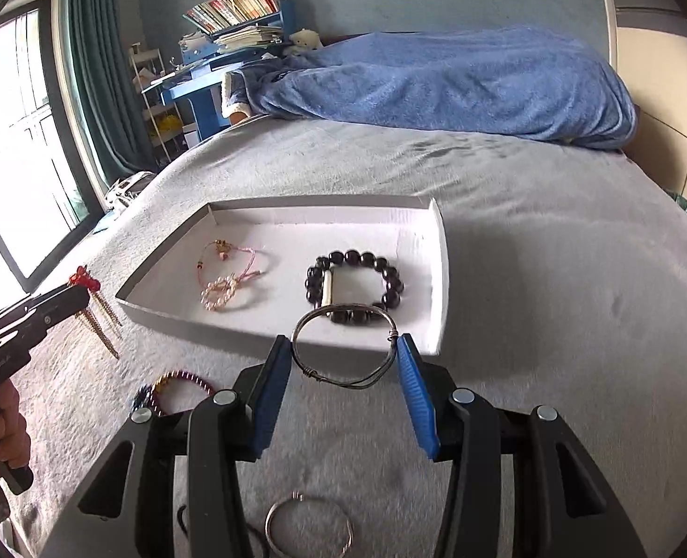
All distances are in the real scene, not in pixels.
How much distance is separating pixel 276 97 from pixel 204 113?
111.3 centimetres

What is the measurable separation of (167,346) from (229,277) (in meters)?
0.09

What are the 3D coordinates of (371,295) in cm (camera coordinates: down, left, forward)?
(1.4, -2.3, 23.7)

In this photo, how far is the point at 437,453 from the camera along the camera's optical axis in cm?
6.2

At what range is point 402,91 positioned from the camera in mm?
690

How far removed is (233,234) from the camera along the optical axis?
0.34m

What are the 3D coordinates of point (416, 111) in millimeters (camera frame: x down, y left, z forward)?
(-475, -210, 701)

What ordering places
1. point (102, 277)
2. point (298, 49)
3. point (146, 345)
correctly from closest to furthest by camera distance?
1. point (146, 345)
2. point (102, 277)
3. point (298, 49)

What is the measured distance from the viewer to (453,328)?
0.20m

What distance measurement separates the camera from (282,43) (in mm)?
1107

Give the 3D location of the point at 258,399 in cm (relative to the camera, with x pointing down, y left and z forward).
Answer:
(3.5, 2.5, 7.6)

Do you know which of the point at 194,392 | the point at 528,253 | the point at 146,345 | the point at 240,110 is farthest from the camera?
the point at 240,110

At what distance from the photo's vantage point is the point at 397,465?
13.8 centimetres

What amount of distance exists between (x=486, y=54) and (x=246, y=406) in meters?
1.05

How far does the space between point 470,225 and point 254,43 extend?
119.6 centimetres

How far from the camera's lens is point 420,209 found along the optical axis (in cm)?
29.0

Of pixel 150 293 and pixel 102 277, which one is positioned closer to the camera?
pixel 150 293

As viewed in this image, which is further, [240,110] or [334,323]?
[240,110]

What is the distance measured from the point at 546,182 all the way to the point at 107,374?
0.65 m

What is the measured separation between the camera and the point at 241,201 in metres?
0.34

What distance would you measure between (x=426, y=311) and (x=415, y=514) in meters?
0.15

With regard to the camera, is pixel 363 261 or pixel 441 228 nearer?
pixel 441 228

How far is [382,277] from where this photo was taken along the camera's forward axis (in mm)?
251
